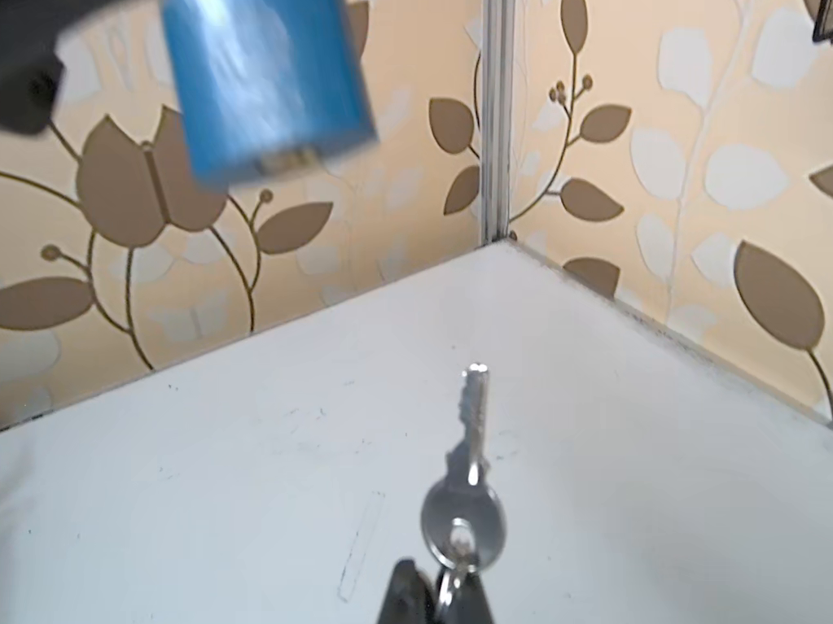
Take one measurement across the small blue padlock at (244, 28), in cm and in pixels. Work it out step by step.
Real span ≈ 2.3 cm
Endpoints: (168, 47), (344, 5)
Apparent span = √((344 − 168)² + (47 − 5)²) = 181 px
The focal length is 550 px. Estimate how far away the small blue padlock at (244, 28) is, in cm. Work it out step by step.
Distance from the camera = focal length × real span ÷ apparent span = 550 × 2.3 ÷ 181 = 7.0 cm
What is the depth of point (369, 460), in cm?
50.2
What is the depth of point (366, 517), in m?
0.454
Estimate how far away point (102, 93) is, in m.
0.552
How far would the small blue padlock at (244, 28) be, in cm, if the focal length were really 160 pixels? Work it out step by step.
Distance from the camera = focal length × real span ÷ apparent span = 160 × 2.3 ÷ 181 = 2.0 cm
